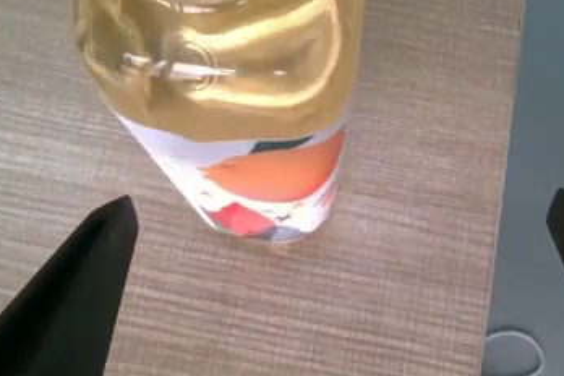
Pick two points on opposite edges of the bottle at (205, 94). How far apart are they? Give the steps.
Real size ≈ 5.1 cm
Endpoints: (102, 94), (350, 94)
Apparent size = 350 - 102 = 248 px
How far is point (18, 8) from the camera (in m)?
0.26
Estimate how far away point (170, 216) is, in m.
0.24
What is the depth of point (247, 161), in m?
0.12
